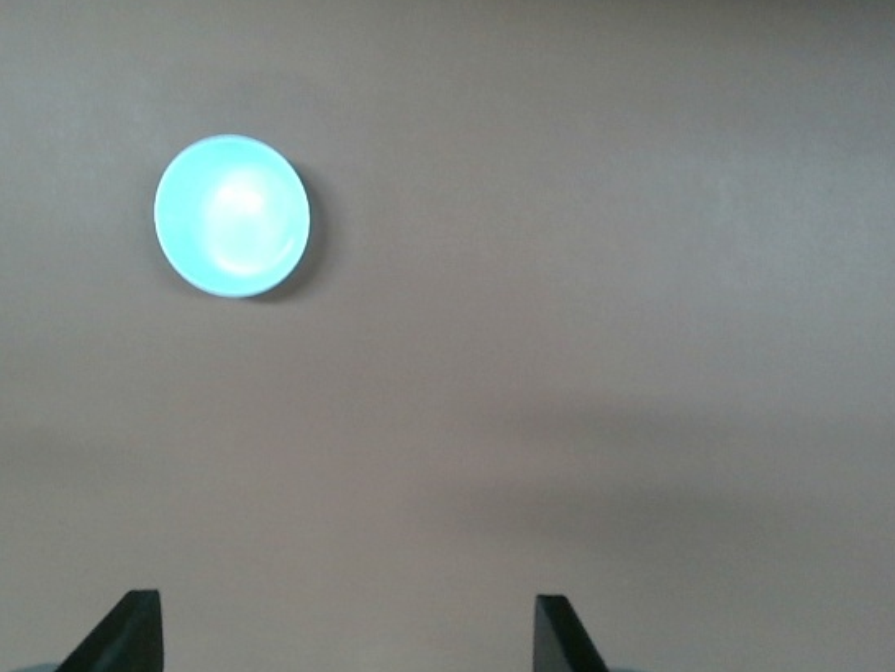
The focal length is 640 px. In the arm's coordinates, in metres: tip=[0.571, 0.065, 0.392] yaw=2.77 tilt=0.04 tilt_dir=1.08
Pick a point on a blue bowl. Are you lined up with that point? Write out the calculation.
Blue bowl: at (231, 215)
Going straight down, the gripper lands at: (381, 375)
Offset right in the picture ≈ -0.121 m
Offset up in the picture ≈ 0.136 m
Picture right, in the arm's axes = (cos(yaw), sin(yaw)) = (cos(2.77), sin(2.77)) = (-0.932, 0.363)
Picture up, in the arm's axes = (-sin(yaw), cos(yaw)) = (-0.363, -0.932)
Move = offset right · picture right + offset up · picture up = -0.121 · (-0.932, 0.363) + 0.136 · (-0.363, -0.932) = (0.063, -0.171) m
Target = tip + move = (0.571, 0.065) + (0.063, -0.171) = (0.634, -0.106) m
Distance to move = √(0.063² + (-0.171)²) = 0.182 m
Lined up (within 0.02 m)? 0.182 ≥ 0.02, so no
